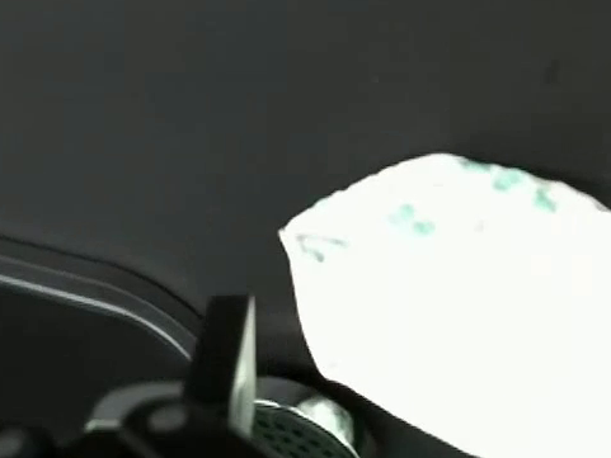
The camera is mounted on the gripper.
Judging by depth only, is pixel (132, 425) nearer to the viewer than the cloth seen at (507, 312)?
Yes.
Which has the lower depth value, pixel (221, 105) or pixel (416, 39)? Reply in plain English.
In the comparison between pixel (221, 105) and pixel (416, 39), the closer to the camera is pixel (416, 39).
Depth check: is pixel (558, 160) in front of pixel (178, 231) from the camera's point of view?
Yes.
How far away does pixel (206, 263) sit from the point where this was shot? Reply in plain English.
Pixel (206, 263) sits 43.2 cm from the camera.
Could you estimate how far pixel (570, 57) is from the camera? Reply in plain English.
The photo places pixel (570, 57) at a depth of 30.5 cm.
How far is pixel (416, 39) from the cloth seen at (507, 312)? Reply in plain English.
Pixel (416, 39) and the cloth seen at (507, 312) are 11.0 cm apart.
